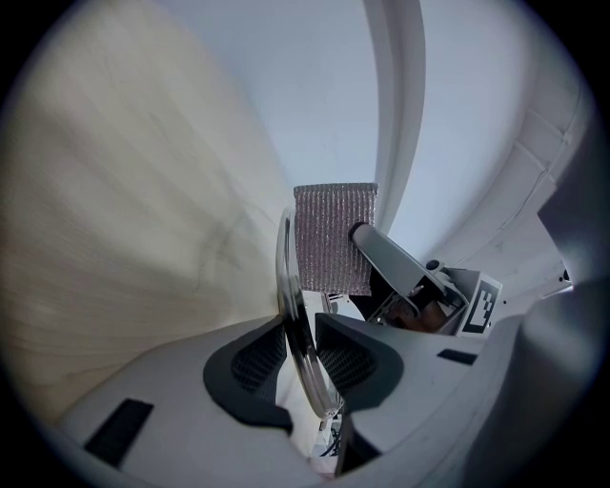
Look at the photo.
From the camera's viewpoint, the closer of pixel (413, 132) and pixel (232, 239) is pixel (232, 239).
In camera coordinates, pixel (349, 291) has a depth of 15.0 centimeters.
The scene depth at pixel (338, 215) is 14.3 centimeters.
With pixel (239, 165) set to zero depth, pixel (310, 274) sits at -7.5 centimeters.
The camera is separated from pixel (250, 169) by 27.2 centimeters.
